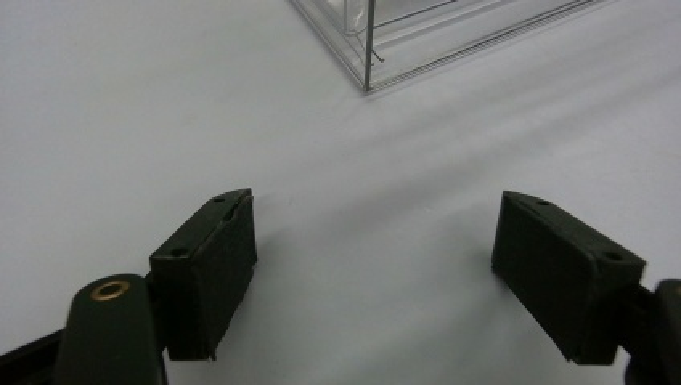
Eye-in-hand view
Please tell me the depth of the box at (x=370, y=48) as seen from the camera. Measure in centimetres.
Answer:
13.7
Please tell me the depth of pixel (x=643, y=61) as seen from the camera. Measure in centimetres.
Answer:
14.8
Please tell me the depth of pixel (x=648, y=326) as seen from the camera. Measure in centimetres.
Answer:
5.7
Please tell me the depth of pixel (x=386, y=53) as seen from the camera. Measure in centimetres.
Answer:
15.1
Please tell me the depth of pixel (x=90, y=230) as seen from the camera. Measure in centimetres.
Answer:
11.2
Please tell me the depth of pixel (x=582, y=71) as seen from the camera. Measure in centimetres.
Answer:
14.5
